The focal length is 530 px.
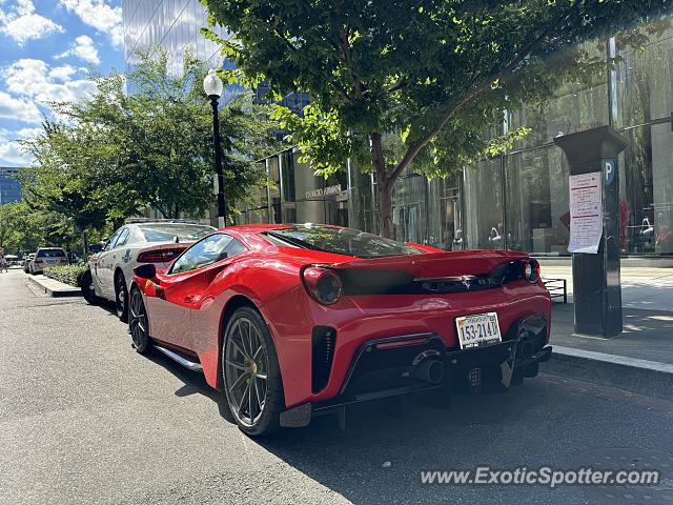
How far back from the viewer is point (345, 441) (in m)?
3.30

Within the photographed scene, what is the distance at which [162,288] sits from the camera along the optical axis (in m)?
4.95

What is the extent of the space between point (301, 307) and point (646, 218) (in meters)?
13.8

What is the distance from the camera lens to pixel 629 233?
14.2m

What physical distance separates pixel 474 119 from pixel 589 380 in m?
4.90

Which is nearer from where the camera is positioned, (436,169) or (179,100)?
(436,169)

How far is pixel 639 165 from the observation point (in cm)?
1409

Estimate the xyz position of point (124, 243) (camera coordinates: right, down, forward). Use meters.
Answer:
(-3.40, -0.14, 8.45)

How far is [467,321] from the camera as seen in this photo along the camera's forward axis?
3.20 metres

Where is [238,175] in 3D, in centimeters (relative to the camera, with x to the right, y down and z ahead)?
(-279, -219, 1494)

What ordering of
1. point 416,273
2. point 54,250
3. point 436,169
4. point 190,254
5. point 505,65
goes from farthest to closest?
point 54,250 → point 436,169 → point 505,65 → point 190,254 → point 416,273

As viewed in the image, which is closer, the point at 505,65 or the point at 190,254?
the point at 190,254

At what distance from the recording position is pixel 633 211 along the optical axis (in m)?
14.1

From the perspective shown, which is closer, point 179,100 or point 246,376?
point 246,376

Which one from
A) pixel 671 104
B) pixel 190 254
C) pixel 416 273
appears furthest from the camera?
pixel 671 104

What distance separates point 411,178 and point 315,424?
753 inches

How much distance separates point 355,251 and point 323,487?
1.65 metres

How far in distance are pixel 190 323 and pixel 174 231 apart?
4.49 meters

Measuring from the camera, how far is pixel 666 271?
1250 centimetres

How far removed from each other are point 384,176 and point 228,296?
218 inches

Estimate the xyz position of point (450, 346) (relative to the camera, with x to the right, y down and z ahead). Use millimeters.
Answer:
(677, 559, 3129)

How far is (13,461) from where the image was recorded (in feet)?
10.5

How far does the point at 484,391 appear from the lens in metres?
3.43
